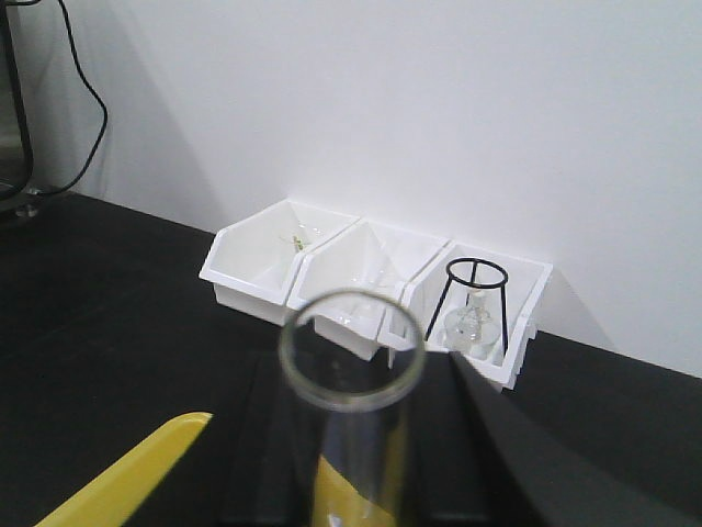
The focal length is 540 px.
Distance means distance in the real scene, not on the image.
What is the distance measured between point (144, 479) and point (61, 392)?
7.80 inches

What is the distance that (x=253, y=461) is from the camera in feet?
0.267

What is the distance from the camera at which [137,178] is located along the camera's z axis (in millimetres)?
1167

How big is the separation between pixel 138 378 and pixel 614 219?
66.6cm

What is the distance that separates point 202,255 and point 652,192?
2.443 ft

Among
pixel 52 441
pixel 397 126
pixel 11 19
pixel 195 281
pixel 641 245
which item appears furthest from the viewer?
pixel 11 19

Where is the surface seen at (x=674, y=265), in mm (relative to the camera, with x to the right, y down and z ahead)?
(431, 25, 731)

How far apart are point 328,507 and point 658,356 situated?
2.726 feet

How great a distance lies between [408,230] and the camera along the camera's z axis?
0.903 metres

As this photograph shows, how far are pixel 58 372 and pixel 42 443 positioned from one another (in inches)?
4.96

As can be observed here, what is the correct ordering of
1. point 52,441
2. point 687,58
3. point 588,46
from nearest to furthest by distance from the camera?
point 52,441, point 687,58, point 588,46

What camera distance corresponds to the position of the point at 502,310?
724 mm

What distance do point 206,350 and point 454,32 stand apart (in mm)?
562

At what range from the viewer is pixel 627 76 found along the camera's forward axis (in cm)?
68.4

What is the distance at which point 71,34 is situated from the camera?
1.098m

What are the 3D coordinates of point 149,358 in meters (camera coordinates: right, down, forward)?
(-0.271, 0.151, 0.734)

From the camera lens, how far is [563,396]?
708 millimetres

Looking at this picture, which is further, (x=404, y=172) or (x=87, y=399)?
(x=404, y=172)

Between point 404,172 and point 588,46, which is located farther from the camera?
point 404,172

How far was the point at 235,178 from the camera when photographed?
1040mm

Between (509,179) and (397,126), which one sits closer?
(509,179)

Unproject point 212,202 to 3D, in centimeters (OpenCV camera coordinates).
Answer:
(-27.8, -8.8, 109.1)

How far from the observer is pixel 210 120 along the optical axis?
1.019 metres
